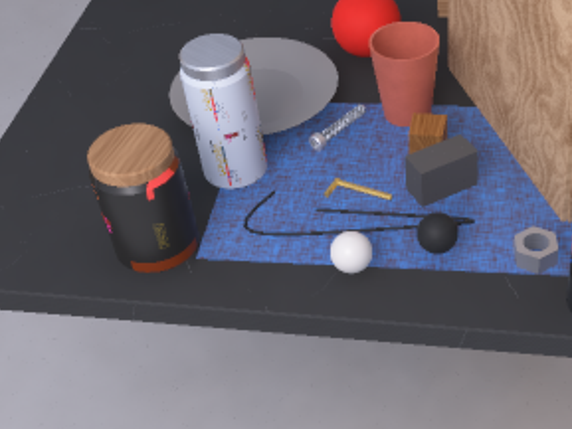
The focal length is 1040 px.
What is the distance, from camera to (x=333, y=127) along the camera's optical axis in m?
1.128

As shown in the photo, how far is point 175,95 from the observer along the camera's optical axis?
3.929 ft

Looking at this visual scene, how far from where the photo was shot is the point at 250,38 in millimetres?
1266

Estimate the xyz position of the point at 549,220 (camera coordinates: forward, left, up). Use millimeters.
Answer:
(1001, -258, -5)

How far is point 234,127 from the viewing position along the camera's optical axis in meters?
1.036

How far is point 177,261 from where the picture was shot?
3.304ft

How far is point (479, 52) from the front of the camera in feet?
3.596

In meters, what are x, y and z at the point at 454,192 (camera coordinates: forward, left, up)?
(1.045, -0.170, 0.022)

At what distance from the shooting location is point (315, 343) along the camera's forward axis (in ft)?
6.200

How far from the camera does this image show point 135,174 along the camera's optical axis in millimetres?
933

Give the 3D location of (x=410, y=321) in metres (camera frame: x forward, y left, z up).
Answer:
(0.927, -0.112, -0.096)

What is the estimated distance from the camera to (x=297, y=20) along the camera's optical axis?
132.3 centimetres
